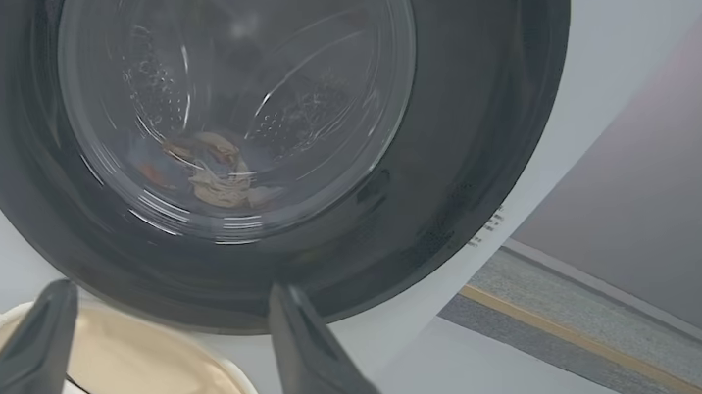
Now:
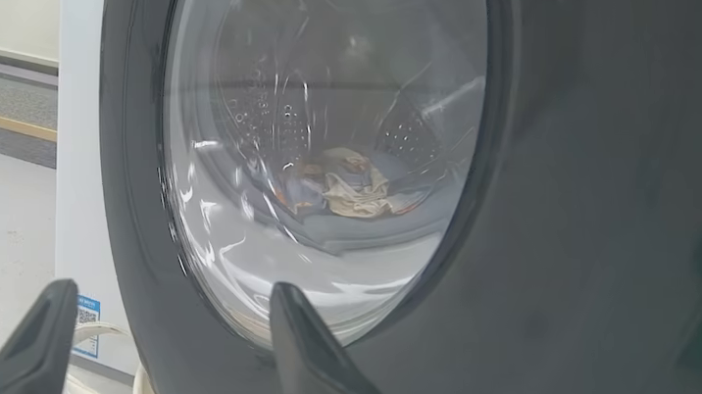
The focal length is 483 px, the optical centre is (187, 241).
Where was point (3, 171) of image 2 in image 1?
out of view
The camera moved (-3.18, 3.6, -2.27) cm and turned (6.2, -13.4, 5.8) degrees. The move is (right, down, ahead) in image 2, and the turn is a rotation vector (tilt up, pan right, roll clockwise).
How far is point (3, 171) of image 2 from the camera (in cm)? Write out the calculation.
Same point in image 1: out of view, so can't triangulate
Depth by eye ≈ 131.8 cm
